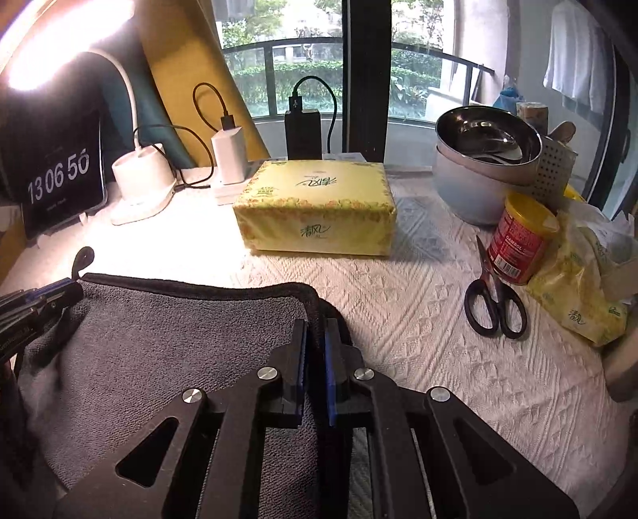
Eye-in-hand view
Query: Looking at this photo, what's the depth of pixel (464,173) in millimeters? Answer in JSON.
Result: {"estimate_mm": 185}
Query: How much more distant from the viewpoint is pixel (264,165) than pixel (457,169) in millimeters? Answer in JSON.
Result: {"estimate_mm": 35}
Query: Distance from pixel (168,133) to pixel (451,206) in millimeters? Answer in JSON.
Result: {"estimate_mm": 390}
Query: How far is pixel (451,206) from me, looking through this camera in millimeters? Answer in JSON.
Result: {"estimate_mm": 232}
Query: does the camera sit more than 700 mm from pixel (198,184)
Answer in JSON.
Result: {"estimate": false}
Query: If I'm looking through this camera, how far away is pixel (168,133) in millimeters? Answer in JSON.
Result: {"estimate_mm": 280}
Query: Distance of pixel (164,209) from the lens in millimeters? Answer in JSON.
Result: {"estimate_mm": 273}
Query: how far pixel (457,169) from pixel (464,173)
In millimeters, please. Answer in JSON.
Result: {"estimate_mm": 8}
